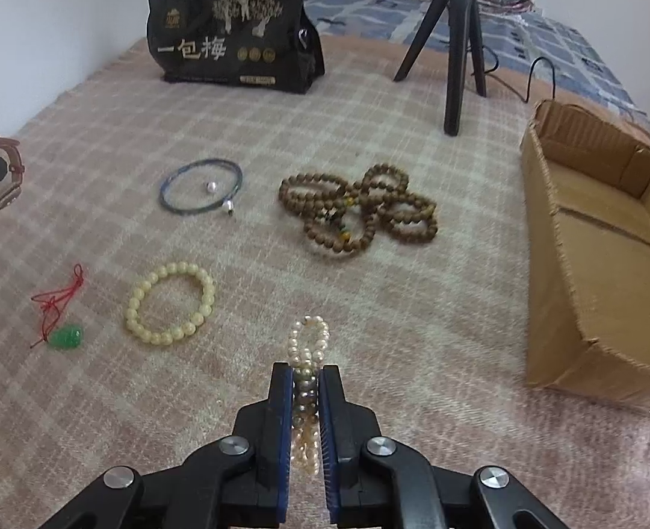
[INFO] depth order the spot at pixel (371, 173) vs the black printed bag located at (228, 32) - farther: The black printed bag located at (228, 32).
[INFO] depth of the open cardboard box located at (615, 244): 0.247 m.
[INFO] measured depth of the tripod located at (461, 38): 0.311 m.
[INFO] closest to lens, the spot at pixel (490, 389) or the spot at pixel (274, 229): The spot at pixel (490, 389).
[INFO] lens-to-spot at pixel (290, 188) distance: 0.288 m.
